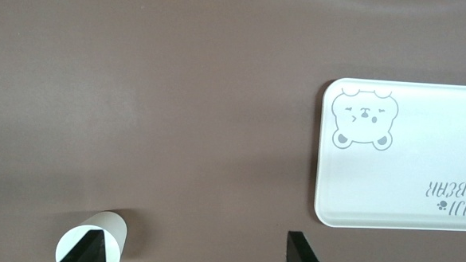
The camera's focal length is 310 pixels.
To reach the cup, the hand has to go left.
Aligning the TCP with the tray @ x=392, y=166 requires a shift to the right.
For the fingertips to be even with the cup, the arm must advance 236 mm.
